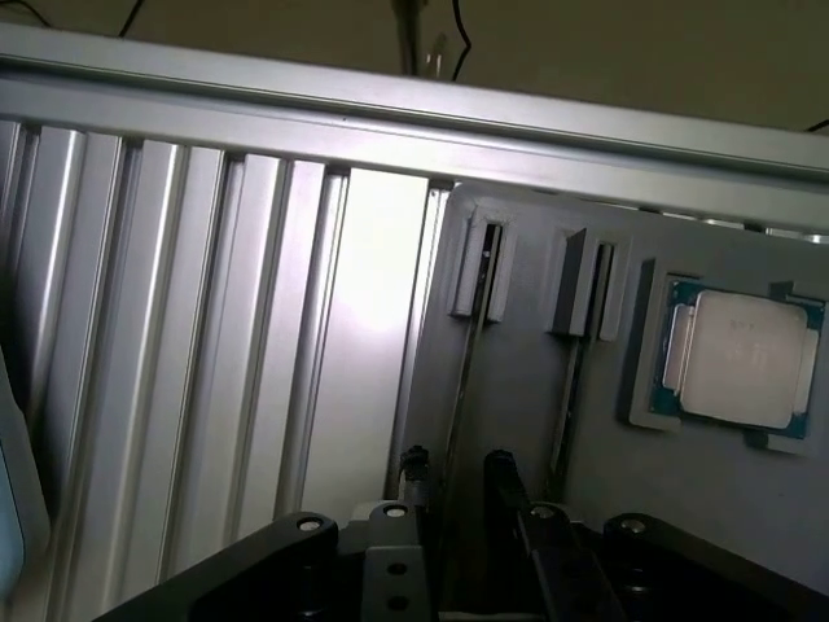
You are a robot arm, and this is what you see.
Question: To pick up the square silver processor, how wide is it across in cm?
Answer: Approximately 4.8 centimeters.

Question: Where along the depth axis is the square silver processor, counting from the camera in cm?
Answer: Close to 16.7 centimeters.

